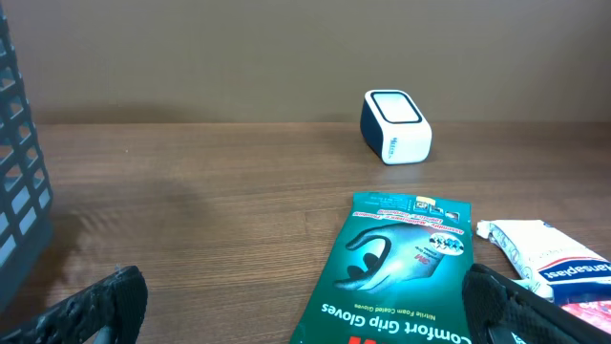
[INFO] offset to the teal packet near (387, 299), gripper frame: 7 centimetres to the right / 14 centimetres down / 12 centimetres forward
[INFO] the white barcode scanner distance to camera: 49 centimetres
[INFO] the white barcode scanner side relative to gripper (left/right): Right
